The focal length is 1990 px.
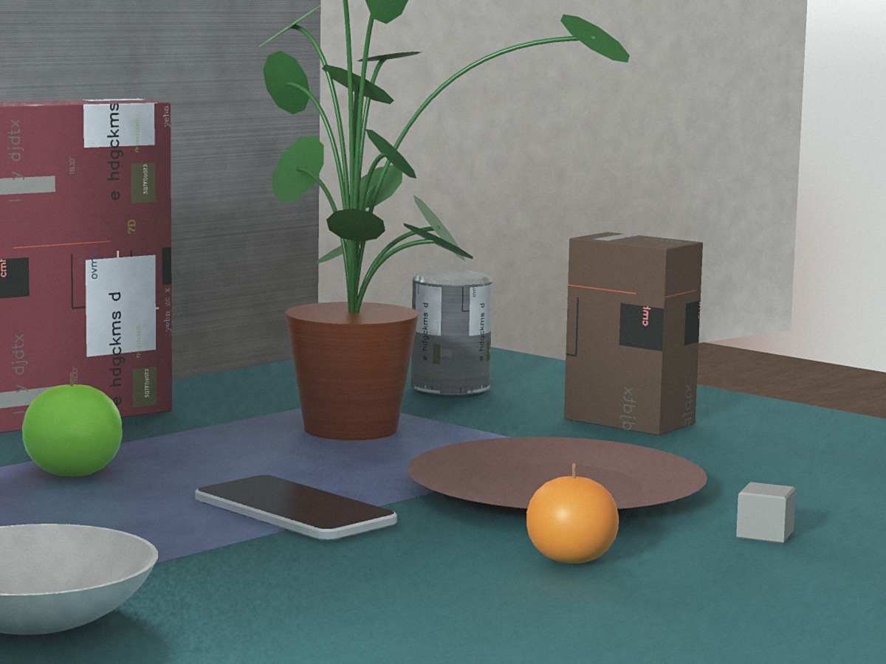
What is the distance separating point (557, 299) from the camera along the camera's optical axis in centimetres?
627.7

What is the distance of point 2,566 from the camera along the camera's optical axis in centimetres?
123.5

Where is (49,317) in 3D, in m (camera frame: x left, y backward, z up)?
(0.330, -1.669, 0.012)

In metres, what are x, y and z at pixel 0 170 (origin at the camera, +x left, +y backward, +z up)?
(0.361, -1.622, 0.132)

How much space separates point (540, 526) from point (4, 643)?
35.7cm

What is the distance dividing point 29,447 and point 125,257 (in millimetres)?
257

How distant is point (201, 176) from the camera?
2.125 m

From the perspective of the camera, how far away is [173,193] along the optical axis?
2098mm

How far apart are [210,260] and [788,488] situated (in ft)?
3.026

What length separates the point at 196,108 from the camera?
2106 mm

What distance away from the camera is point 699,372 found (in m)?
6.207

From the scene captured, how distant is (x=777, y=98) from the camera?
678.6cm

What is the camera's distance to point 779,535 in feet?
4.510

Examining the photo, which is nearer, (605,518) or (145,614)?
(145,614)

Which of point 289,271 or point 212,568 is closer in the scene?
point 212,568

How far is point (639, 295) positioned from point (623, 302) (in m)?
0.017

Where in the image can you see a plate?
(551, 458)

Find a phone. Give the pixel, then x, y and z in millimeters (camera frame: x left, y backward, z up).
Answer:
[296,507], at (104, -1413, -125)
